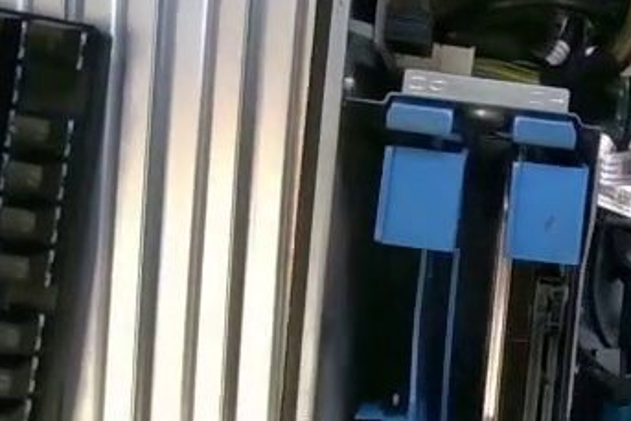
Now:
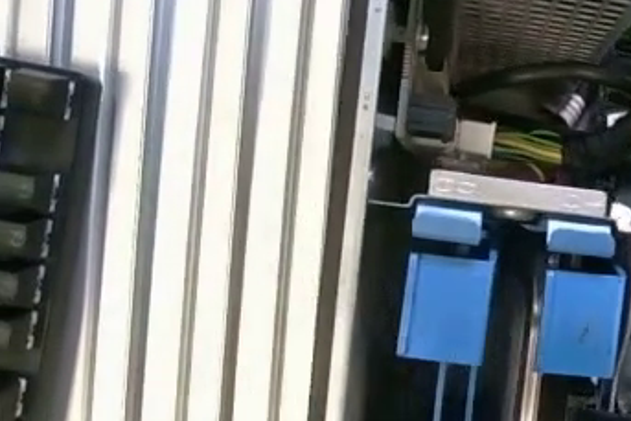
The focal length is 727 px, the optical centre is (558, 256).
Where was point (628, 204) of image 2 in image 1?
[606, 132]
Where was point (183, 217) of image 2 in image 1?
[190, 165]
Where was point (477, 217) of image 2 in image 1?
[448, 113]
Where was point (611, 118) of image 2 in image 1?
[589, 50]
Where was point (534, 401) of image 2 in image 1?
[505, 287]
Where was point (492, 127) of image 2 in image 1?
[471, 51]
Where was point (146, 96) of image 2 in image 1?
[154, 50]
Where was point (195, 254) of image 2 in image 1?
[202, 200]
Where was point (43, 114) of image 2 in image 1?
[57, 63]
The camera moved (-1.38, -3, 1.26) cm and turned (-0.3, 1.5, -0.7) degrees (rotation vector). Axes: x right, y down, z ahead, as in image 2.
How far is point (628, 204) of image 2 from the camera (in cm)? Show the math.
In image 1: (606, 132)
Lens distortion: small
Corrected for the turn = (606, 132) rotated by (0.3, -1.5, 0.7) degrees = (588, 129)
Disparity in y = 129 − 204 = -75 px
Pixels from centre = 129 − 256 = -127 px
Depth = (focal length × move down − pixels from centre × move ahead) ÷ disparity = (727 × (-3) − (-127) × 1.26) ÷ (-75) = (-2181 − (-160.02)) ÷ (-75) = -2020.98 ÷ (-75) = 26.9 cm
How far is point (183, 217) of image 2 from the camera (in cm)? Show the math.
In image 1: (190, 165)
Lens distortion: small
Corrected for the turn = (190, 165) rotated by (0.3, -1.5, 0.7) degrees = (167, 155)
Disparity in y = 155 − 217 = -62 px
Pixels from centre = 155 − 256 = -101 px
Depth = (focal length × move down − pixels from centre × move ahead) ÷ disparity = (727 × (-3) − (-101) × 1.26) ÷ (-62) = (-2181 − (-127.26)) ÷ (-62) = -2053.74 ÷ (-62) = 33.1 cm
